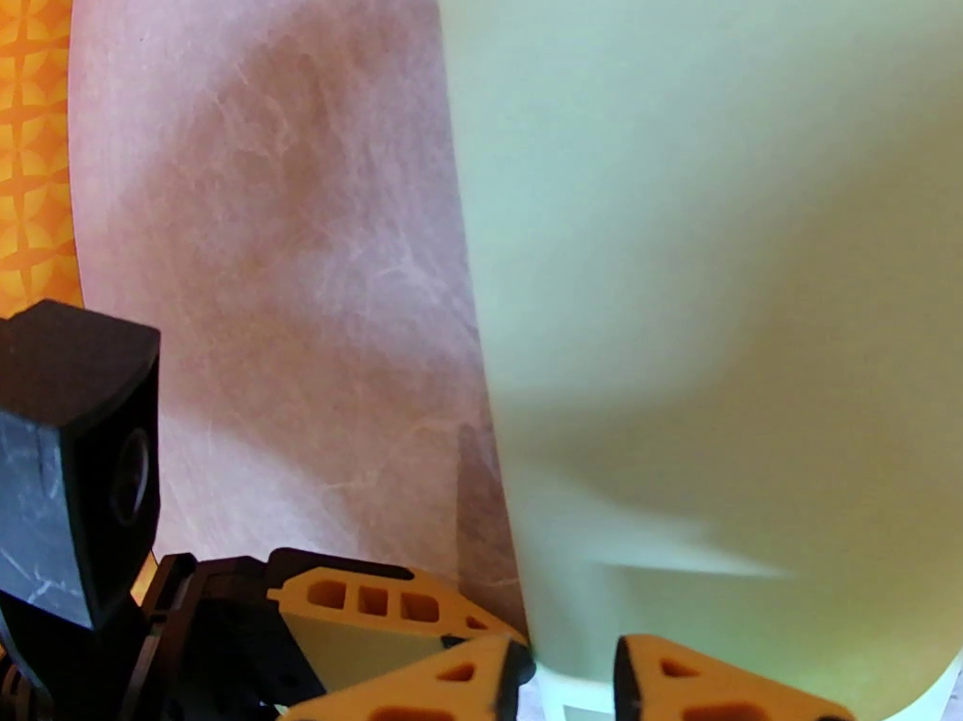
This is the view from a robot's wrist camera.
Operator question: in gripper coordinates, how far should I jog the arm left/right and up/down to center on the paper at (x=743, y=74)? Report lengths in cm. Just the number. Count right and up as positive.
[+2.6, +7.8]
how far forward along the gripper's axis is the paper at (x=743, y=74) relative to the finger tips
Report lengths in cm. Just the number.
3.6
